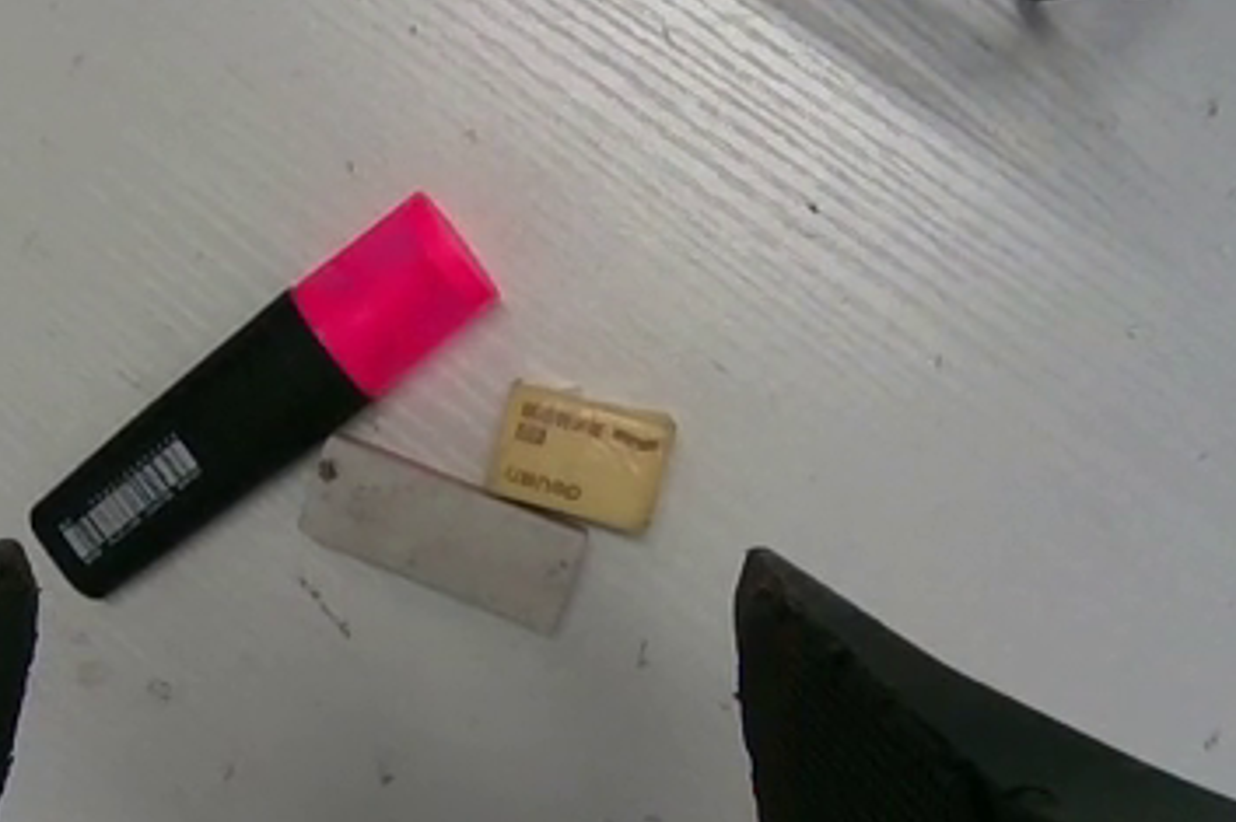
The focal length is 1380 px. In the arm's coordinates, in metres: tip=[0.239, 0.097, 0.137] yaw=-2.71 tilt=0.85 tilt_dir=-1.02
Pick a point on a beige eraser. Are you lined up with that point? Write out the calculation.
Beige eraser: at (572, 456)
Going straight down, the gripper lands at: (488, 480)
Offset right in the picture ≈ 0.016 m
Offset up in the picture ≈ 0.006 m
Picture right, in the arm's axes = (cos(yaw), sin(yaw)) = (cos(-2.71), sin(-2.71)) = (-0.908, -0.418)
Picture up, in the arm's axes = (-sin(yaw), cos(yaw)) = (0.418, -0.908)
Move = offset right × picture right + offset up × picture up = 0.016 × (-0.908, -0.418) + 0.006 × (0.418, -0.908) = (-0.012, -0.012) m
Target = tip + move = (0.239, 0.097) + (-0.012, -0.012) = (0.227, 0.085) m
Distance to move = √((-0.012)² + (-0.012)²) = 0.017 m
Lined up (within 0.02 m)? 0.017 < 0.02, so yes
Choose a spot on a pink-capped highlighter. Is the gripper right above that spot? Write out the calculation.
Pink-capped highlighter: at (404, 288)
Going straight down, the gripper lands at: (488, 480)
Offset right in the picture ≈ -0.016 m
Offset up in the picture ≈ 0.037 m
Picture right, in the arm's axes = (cos(yaw), sin(yaw)) = (cos(-2.71), sin(-2.71)) = (-0.908, -0.418)
Picture up, in the arm's axes = (-sin(yaw), cos(yaw)) = (0.418, -0.908)
Move = offset right × picture right + offset up × picture up = -0.016 × (-0.908, -0.418) + 0.037 × (0.418, -0.908) = (0.030, -0.027) m
Target = tip + move = (0.239, 0.097) + (0.030, -0.027) = (0.269, 0.070) m
Distance to move = √(0.030² + (-0.027)²) = 0.040 m
Lined up (within 0.02 m)? 0.040 ≥ 0.02, so no
